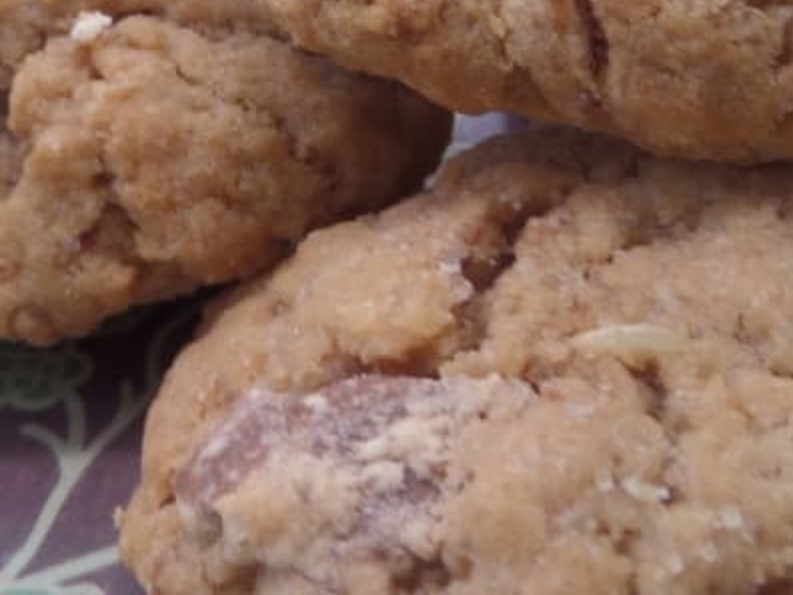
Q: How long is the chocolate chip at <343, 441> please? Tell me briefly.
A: The length of the chocolate chip at <343, 441> is about 20 millimeters.
